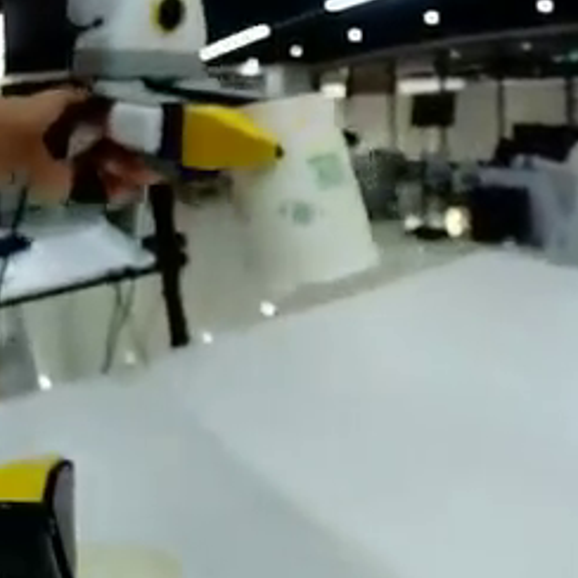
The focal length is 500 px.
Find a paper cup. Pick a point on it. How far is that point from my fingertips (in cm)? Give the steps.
Where the fingertips would meet: at (400, 455), depth ≈ 12.8 cm
Paper cup: at (299, 207), depth ≈ 22.1 cm
Forward = object depth − fingertip depth = 22.1 − 12.8 = 9.3 cm
Right of the fingertips ≈ -3.7 cm
Down from the fingertips ≈ -7.4 cm
Straight-line distance = √(forward² + right² + down²) = √(9.3² + (-3.7)² + (-7.4)²) = 12.4 cm
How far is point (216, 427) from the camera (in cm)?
52.6
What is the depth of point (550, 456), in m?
0.448
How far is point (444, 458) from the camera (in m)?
0.465
